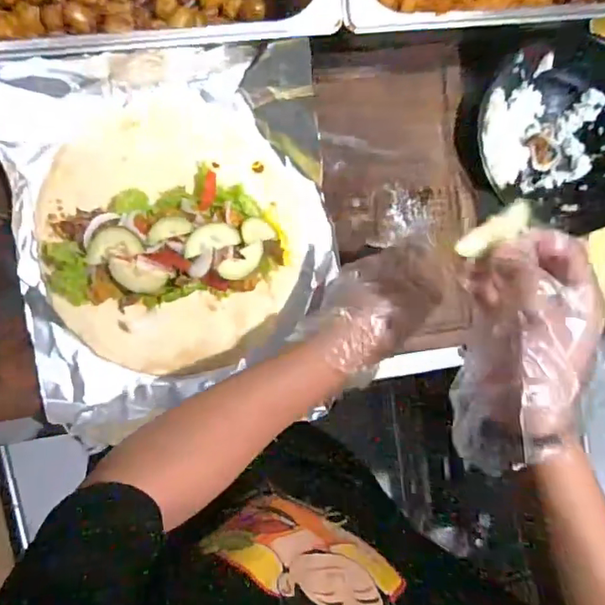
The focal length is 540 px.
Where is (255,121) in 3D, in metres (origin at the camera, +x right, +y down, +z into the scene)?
(-0.049, -0.171, 0.510)

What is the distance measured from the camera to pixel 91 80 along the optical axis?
0.456 m

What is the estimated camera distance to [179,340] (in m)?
0.495

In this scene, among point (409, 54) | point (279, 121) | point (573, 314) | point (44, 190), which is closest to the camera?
point (573, 314)

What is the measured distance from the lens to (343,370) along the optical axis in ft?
1.393

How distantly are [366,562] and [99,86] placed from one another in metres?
0.431

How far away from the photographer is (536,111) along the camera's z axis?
2.033ft

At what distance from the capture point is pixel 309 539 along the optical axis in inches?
12.50

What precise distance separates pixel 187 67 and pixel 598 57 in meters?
0.413

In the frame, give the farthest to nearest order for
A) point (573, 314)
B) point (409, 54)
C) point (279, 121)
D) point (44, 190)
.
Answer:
point (409, 54) → point (279, 121) → point (44, 190) → point (573, 314)

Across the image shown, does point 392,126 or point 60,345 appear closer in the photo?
point 60,345

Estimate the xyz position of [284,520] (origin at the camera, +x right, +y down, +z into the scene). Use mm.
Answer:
(-14, 136, 330)

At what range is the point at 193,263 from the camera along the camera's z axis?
17.96 inches

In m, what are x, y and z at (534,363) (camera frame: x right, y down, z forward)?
(0.136, 0.038, 0.345)

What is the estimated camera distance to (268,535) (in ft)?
1.009

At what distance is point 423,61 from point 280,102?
0.163 m

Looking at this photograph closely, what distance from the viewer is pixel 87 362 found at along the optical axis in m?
0.471

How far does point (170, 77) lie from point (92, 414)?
0.315 metres

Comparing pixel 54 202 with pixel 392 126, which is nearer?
pixel 54 202

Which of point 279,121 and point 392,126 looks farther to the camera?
point 392,126

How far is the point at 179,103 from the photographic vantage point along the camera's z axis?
0.491 metres

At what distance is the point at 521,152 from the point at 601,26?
0.603 ft

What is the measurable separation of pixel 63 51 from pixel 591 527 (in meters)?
0.515
